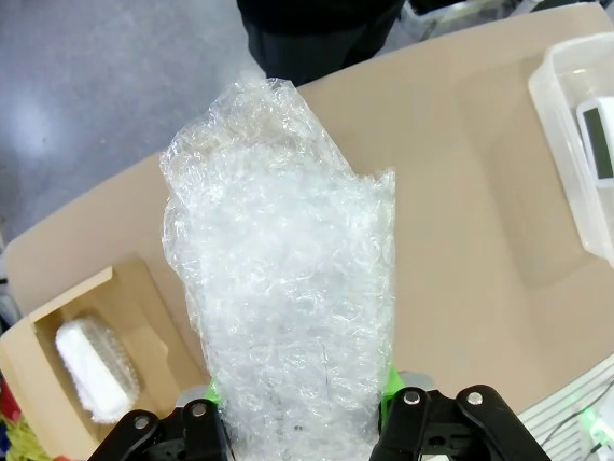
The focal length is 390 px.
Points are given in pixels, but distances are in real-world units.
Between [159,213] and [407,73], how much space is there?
16.04 inches

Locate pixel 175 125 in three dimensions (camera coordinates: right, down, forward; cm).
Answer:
(-51.9, -41.8, 145.3)

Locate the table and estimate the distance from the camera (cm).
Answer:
[469,227], 52.4 cm

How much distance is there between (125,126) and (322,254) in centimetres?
160.4

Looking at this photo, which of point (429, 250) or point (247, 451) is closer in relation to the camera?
point (247, 451)

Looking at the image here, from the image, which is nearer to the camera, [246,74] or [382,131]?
[382,131]

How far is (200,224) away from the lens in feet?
0.349

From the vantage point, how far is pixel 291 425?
0.374ft

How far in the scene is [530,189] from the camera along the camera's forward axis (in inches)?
20.42

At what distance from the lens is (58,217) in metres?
0.540

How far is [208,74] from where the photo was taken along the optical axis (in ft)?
4.754

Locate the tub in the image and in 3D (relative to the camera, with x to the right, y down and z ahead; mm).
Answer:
[582,168], at (370, -87, 431)

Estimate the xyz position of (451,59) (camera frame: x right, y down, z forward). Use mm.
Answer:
(214, -253, 515)

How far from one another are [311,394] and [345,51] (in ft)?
2.434

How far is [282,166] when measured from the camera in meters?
0.105

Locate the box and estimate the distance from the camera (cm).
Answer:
(32, 373), 47.7 cm

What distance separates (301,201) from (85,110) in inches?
68.23

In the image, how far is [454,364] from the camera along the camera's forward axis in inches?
20.91

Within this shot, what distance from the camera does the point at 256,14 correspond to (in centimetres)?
59.9
